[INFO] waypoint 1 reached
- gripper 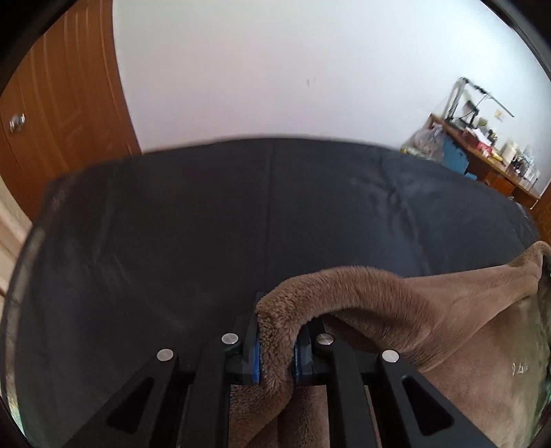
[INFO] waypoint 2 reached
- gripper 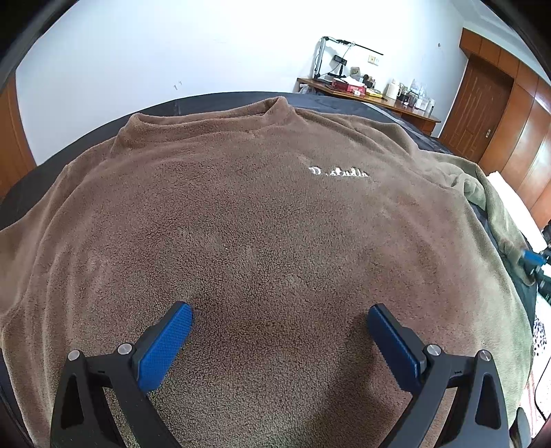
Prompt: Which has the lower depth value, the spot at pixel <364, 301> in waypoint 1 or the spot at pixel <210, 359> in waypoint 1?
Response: spot at pixel <210, 359> in waypoint 1

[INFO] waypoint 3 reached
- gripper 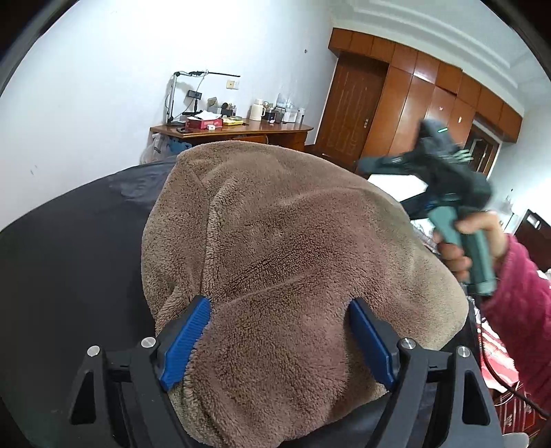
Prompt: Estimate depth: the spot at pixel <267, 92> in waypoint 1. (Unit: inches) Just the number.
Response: 44.0

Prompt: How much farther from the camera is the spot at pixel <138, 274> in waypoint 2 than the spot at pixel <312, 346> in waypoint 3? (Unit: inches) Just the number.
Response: 1.4

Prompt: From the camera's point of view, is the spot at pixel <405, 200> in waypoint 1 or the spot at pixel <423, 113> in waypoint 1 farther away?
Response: spot at pixel <423, 113> in waypoint 1

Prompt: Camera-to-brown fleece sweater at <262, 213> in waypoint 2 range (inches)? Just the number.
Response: 6.6

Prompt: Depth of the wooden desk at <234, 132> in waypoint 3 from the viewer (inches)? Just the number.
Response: 54.9

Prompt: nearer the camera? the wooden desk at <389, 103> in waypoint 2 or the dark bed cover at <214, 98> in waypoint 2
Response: dark bed cover

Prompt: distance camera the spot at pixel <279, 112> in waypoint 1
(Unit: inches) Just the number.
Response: 48.8

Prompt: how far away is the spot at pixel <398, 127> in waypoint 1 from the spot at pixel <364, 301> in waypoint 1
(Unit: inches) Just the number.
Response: 66.7

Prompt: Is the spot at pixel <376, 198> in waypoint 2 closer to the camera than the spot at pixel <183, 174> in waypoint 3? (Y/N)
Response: N

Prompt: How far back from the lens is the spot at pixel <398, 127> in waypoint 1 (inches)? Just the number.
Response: 49.2

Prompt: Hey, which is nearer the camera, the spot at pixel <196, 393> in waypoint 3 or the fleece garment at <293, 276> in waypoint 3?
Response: spot at pixel <196, 393> in waypoint 3

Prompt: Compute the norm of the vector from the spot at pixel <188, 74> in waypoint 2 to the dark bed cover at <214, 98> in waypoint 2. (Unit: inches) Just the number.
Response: 47.2

